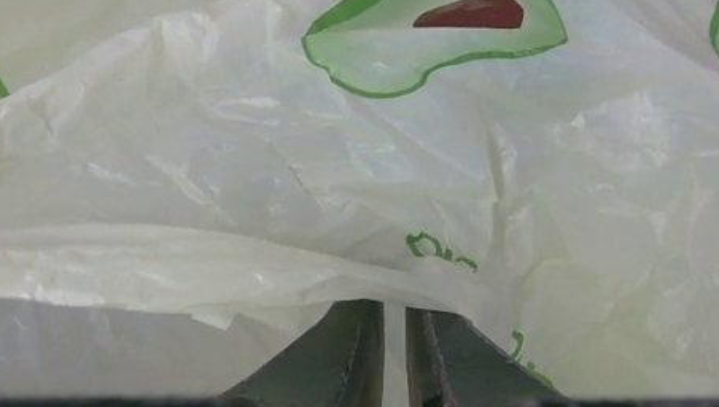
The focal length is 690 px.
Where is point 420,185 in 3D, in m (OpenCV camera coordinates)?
(0.012, -0.004, 0.132)

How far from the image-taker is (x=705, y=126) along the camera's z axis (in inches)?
5.57

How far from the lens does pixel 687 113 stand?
142mm

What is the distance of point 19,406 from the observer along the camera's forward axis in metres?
0.035

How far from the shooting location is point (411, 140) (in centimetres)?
13.4

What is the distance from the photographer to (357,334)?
0.332ft

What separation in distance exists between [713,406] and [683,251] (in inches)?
4.53

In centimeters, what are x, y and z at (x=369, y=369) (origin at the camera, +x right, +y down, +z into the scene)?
(0.2, 2.2, 9.2)

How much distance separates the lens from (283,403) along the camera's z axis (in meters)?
0.077

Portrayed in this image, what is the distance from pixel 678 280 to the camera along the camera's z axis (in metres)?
0.136

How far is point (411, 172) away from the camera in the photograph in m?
0.132

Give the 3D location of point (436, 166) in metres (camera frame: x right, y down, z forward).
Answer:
(0.015, -0.007, 0.132)

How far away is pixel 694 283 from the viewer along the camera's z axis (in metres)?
0.136
